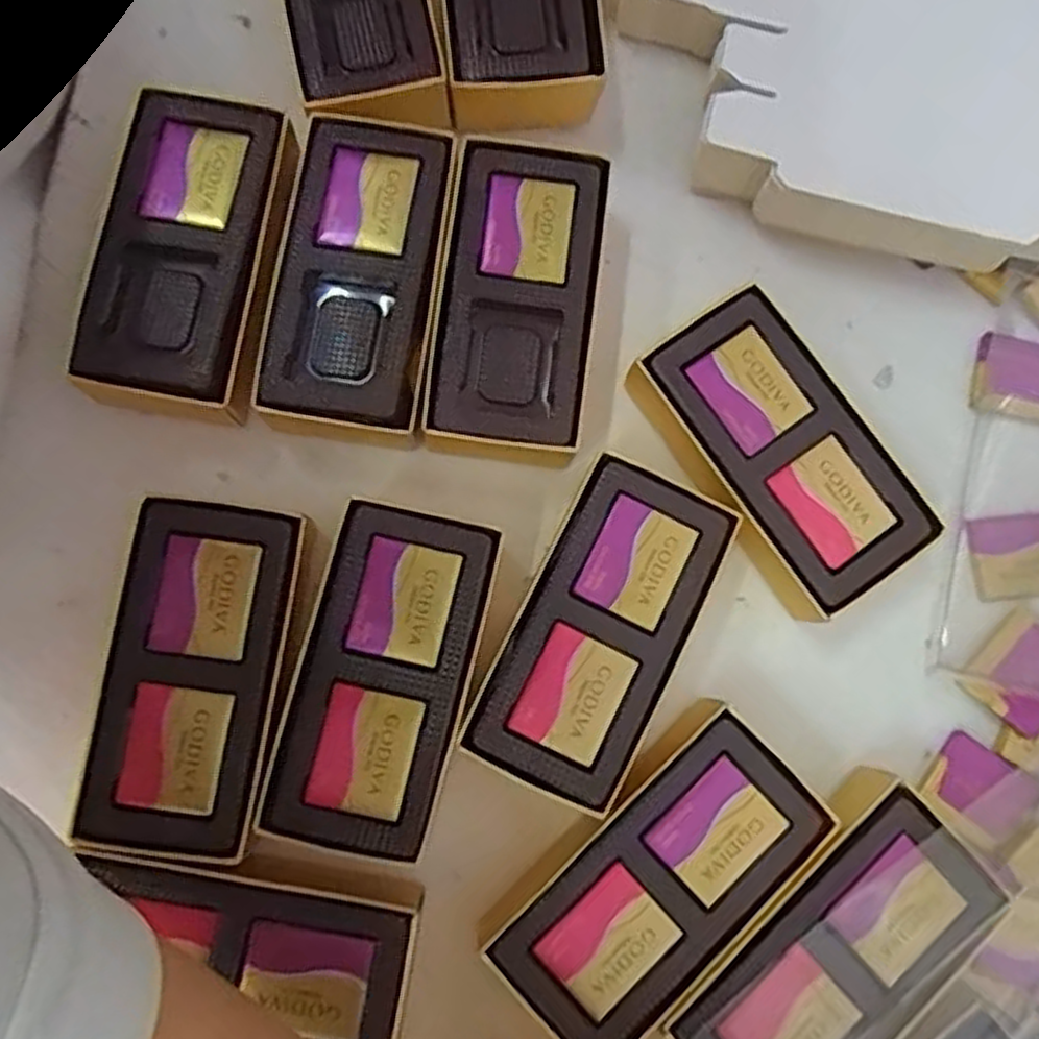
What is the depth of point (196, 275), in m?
0.284
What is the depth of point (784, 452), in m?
0.285
